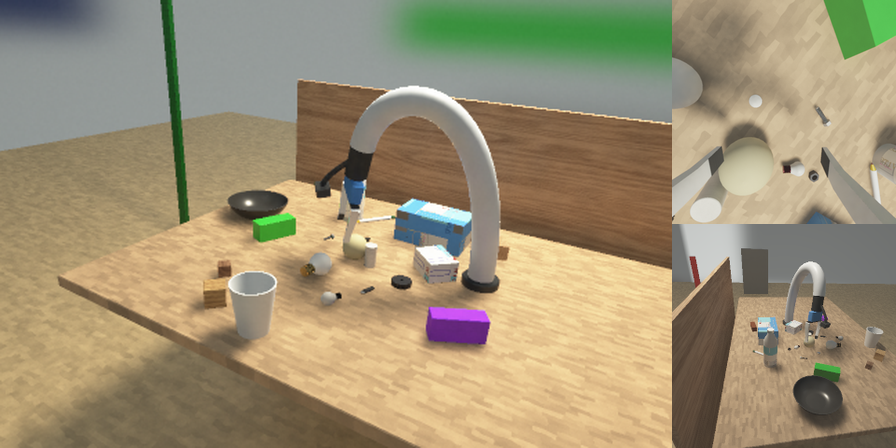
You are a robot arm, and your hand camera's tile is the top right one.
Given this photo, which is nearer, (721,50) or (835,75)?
(721,50)

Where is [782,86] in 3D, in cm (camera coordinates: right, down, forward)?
(-0.2, -3.9, 17.2)

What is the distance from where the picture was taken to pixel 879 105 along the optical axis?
21.1 centimetres

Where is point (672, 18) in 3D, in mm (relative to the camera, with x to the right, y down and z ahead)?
(-135, -113, 135)

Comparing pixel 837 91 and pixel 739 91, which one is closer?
pixel 739 91

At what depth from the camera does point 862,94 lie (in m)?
0.201

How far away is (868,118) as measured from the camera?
21.0 centimetres

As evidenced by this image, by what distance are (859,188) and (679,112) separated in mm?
209

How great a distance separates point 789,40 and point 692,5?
125 mm

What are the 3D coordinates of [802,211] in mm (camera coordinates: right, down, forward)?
(36, 191, 214)

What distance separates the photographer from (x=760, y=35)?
15.6cm

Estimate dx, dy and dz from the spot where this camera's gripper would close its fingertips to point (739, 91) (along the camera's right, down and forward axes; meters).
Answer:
(-0.052, -0.072, 0.051)

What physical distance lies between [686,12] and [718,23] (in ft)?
0.120

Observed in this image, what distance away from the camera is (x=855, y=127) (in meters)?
0.208

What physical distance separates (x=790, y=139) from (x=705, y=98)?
14.0 cm

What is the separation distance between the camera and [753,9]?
149 mm

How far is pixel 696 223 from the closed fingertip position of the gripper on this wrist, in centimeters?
19.8

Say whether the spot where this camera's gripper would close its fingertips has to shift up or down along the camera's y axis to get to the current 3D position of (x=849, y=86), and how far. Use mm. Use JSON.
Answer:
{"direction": "up", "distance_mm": 86}

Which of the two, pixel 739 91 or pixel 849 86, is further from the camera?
pixel 849 86

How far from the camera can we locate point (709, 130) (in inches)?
6.35

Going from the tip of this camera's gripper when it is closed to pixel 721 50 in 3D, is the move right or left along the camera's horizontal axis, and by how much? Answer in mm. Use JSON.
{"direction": "left", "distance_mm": 72}

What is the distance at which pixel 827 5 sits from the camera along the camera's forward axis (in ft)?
0.533

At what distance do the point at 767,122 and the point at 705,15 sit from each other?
160 mm

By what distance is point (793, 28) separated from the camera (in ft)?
0.532

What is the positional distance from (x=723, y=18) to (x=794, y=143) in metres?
0.205
